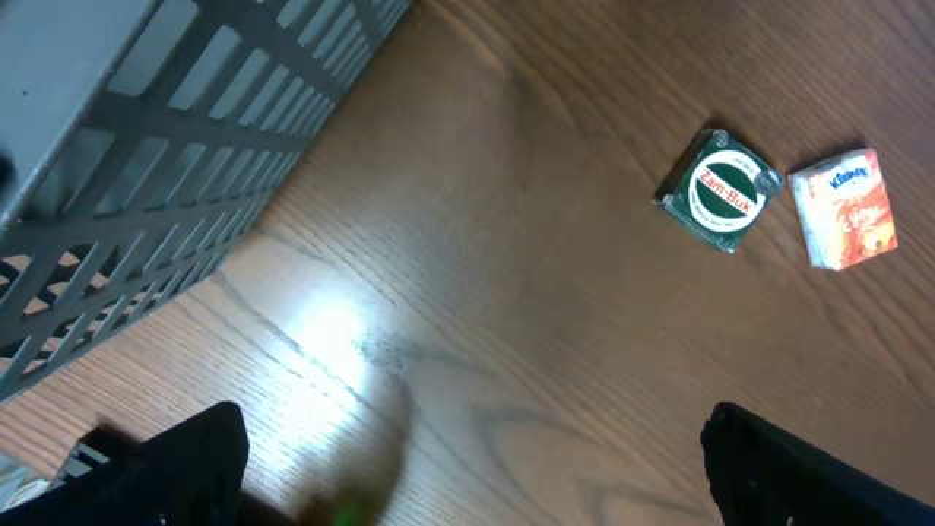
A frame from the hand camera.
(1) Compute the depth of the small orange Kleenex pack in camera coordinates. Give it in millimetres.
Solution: approximately 323 mm
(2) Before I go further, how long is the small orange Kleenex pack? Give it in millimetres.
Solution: approximately 77 mm
